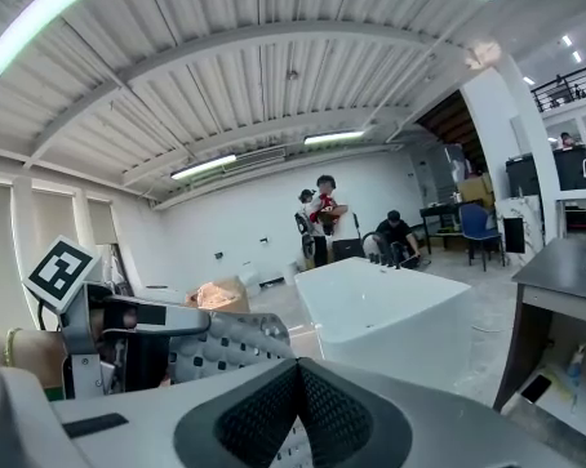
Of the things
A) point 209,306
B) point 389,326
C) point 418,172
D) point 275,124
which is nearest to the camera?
point 389,326

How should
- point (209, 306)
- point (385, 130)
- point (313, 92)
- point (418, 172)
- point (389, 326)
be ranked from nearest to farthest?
point (389, 326) → point (209, 306) → point (313, 92) → point (385, 130) → point (418, 172)

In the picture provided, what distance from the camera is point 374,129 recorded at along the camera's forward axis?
159.20 inches

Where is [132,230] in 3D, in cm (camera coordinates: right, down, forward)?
(-311.0, -17.1, 319.7)

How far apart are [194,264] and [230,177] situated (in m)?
2.265

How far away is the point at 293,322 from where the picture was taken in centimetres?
215.1

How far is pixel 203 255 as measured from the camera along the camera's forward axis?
4.490m

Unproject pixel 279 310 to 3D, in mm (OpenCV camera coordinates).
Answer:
(-207, 1128, 2738)

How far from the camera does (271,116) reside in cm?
302.0

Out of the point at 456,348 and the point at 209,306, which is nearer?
the point at 456,348

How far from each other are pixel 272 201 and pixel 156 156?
261.2 cm

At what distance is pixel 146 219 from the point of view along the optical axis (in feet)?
12.207

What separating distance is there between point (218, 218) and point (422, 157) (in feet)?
18.505

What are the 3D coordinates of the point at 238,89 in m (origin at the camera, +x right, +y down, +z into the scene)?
(-0.680, -1.833, 2.178)

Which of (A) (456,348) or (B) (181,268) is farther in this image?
(B) (181,268)

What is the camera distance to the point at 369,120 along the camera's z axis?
10.566 feet

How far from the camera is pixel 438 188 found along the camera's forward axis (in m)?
3.415

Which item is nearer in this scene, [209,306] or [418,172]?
[209,306]

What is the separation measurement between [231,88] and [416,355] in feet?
9.982

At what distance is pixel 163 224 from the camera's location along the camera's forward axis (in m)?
4.320

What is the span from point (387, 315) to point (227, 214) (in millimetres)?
4144

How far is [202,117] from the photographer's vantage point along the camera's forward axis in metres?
2.489

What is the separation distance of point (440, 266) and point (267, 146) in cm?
390.2
